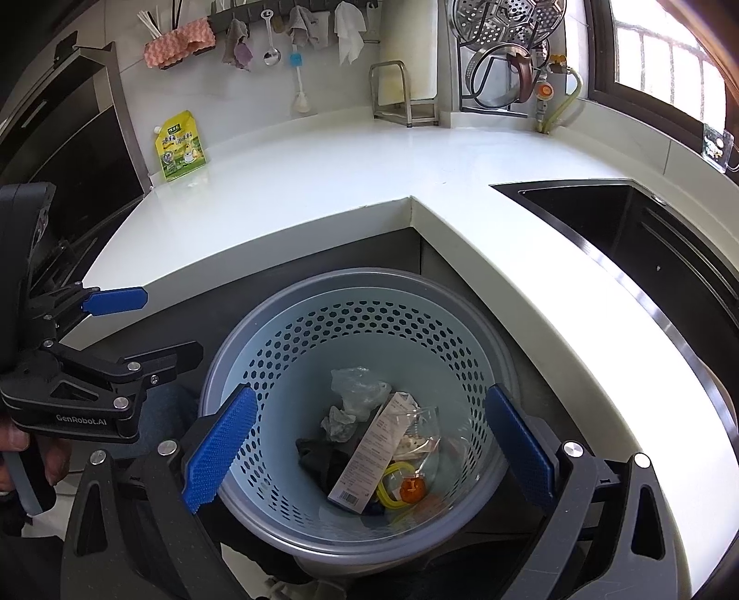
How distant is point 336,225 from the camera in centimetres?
25.9

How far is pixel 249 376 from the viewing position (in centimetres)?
27.1

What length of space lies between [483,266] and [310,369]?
0.250 meters

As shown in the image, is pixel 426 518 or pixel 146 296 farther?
pixel 146 296

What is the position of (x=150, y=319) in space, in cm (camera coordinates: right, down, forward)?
(-24.3, 0.5, 24.4)

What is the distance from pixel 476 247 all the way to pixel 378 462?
0.315 m

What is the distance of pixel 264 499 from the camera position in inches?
7.24

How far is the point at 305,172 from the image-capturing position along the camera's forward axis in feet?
1.149

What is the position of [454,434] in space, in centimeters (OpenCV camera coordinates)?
(9.8, 14.0, 30.3)

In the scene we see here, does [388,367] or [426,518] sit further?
[388,367]

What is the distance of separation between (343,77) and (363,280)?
66.9 cm

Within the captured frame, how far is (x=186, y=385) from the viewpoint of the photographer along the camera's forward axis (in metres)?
0.315

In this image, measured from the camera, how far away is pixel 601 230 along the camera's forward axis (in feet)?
1.166

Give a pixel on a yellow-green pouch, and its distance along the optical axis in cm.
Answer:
(181, 146), 51.8 cm

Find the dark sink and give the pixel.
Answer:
[647, 222]

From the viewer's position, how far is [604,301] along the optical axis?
146 millimetres

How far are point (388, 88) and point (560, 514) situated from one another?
779 mm

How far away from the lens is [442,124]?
523mm

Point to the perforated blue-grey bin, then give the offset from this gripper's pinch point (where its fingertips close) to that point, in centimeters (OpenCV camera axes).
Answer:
(360, 296), offset (-1.2, -5.7, 17.7)
